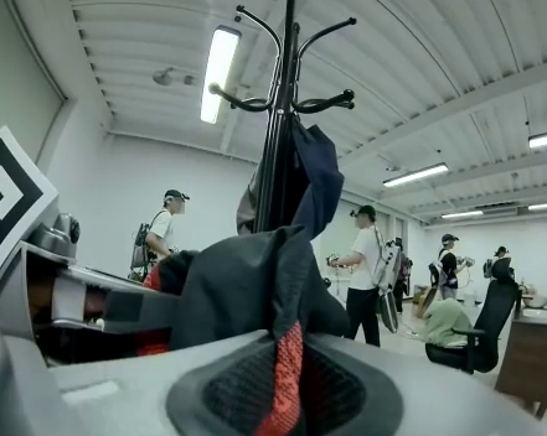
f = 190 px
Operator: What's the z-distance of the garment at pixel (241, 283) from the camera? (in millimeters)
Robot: Approximately 101 millimeters
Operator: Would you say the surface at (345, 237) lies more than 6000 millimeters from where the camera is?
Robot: No
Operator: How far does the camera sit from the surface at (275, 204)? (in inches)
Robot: Approximately 11.3 inches
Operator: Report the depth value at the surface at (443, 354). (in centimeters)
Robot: Approximately 85.9 centimeters
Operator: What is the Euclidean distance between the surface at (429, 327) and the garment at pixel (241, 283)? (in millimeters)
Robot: Approximately 1961 millimeters
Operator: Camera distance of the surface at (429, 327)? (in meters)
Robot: Approximately 1.148 meters
